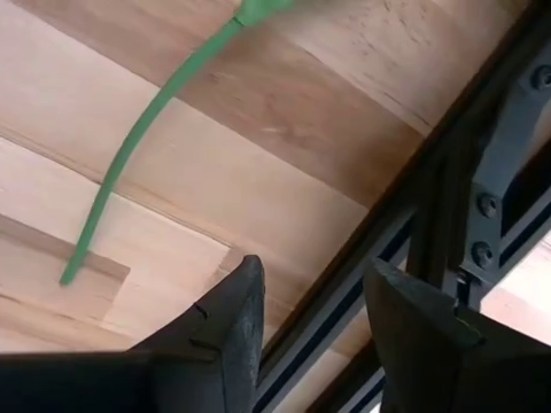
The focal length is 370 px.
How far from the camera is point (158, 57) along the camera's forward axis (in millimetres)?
150

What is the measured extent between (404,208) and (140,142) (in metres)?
0.12

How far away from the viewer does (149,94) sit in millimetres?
155

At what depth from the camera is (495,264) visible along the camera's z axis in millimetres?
140

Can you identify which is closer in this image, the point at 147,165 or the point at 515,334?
the point at 515,334

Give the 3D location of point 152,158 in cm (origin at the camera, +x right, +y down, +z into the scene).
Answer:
(-5.5, -2.1, 16.8)

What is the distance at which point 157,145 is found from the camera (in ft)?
0.54

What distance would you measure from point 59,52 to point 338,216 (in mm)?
140

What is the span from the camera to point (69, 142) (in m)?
0.16

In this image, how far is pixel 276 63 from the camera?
0.16m

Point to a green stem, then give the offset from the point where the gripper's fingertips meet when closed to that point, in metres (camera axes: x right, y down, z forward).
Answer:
[134, 145], offset (-0.074, -0.045, 0.053)

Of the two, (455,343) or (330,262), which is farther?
(330,262)

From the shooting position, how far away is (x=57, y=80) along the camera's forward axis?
150mm

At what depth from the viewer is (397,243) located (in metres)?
0.18

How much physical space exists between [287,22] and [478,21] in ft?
0.27

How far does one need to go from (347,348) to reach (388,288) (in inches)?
6.25

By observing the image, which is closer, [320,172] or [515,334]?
[515,334]

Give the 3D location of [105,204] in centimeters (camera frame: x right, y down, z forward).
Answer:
(-7.9, -0.1, 17.4)
